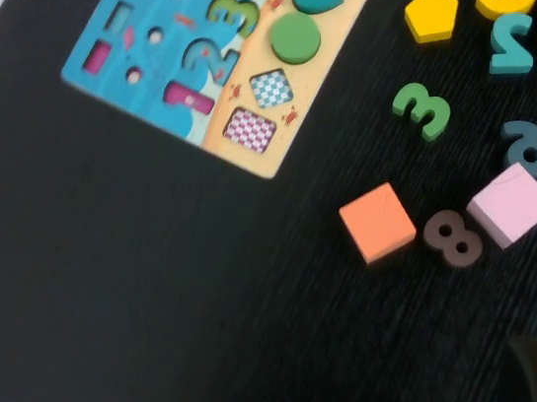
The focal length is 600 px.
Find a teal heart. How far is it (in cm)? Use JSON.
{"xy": [326, 1], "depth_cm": 44.7}
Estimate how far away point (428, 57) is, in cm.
43.1
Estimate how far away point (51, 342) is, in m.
0.43
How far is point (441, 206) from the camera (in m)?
0.41
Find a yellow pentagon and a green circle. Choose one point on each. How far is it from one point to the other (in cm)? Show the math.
Yellow pentagon: at (430, 13), depth ≈ 42.9 cm
Green circle: at (294, 37), depth ≈ 44.4 cm
Gap in the image plane ≈ 9.8 cm
Depth gap = 44.4 - 42.9 = 1.5 cm
Straight-line distance = √(gap in the image plane² + depth gap²) = √(9.8² + 1.5²) = 9.9 cm
